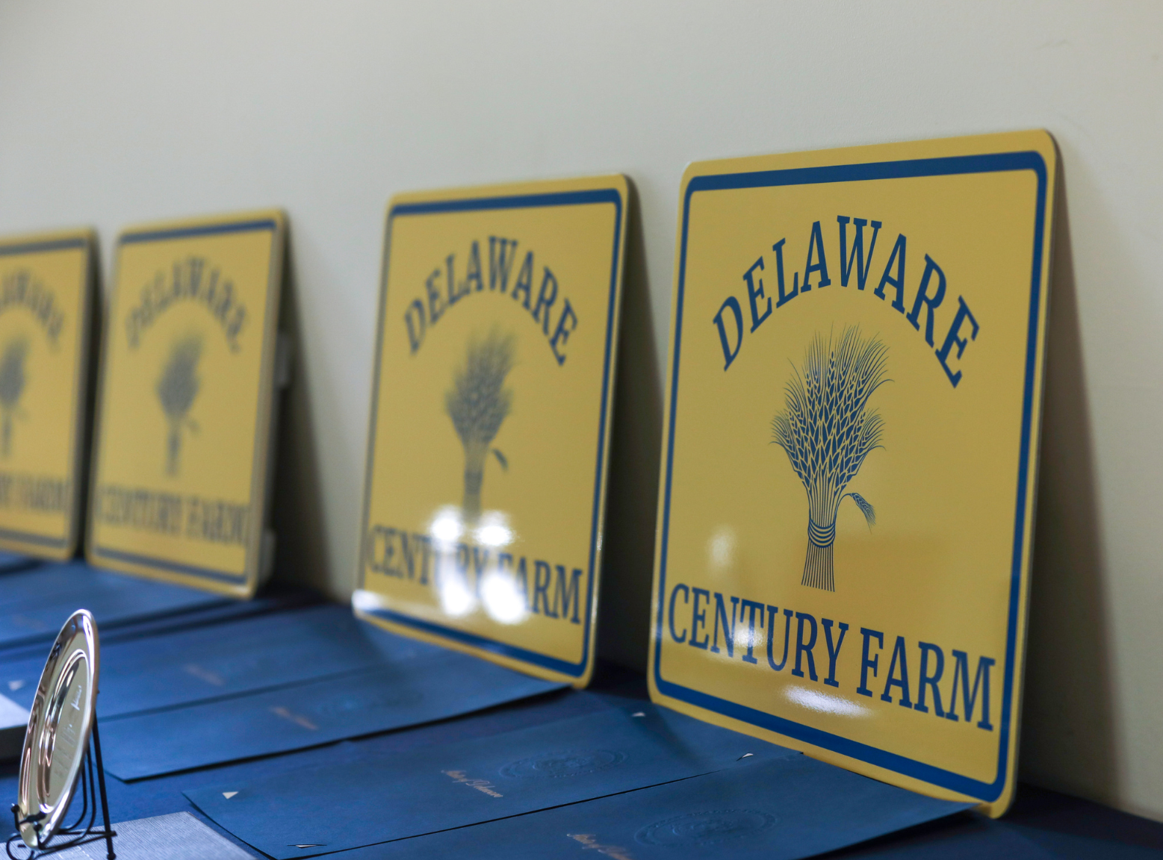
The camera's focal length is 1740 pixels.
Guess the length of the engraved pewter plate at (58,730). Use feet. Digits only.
0.5
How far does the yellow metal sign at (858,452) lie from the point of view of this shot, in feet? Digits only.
4.1
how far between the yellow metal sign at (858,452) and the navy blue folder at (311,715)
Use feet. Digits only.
1.6
